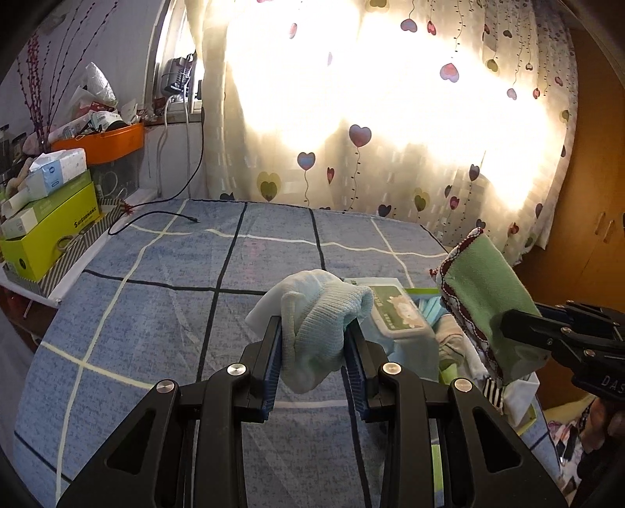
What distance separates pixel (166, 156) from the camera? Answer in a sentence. Pixel (166, 156) sits about 57.0 centimeters away.
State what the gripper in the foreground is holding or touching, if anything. A bunched, pale knit fabric item
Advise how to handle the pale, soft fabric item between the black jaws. Grip the fabric gently but firmly, and lift it slowly so that it doesn't slip or snag.
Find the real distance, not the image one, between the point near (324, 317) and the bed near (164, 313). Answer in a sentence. The distance is about 26.9 centimeters.
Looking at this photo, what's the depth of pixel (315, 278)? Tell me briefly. Depth: 12.3 centimeters.
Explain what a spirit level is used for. A spirit level is used to check whether a surface is perfectly horizontal or vertical.
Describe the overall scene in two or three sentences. A bed with a blue-grey, line-patterned cover stands in front of a bright window with a heart-print curtain. Black gripper jaws reach over the bed near a container of cloth items, while another black gripper device is visible on the right. A cluttered white surface with boxes and an orange container is on the left, and a wooden cabinet is on the right.
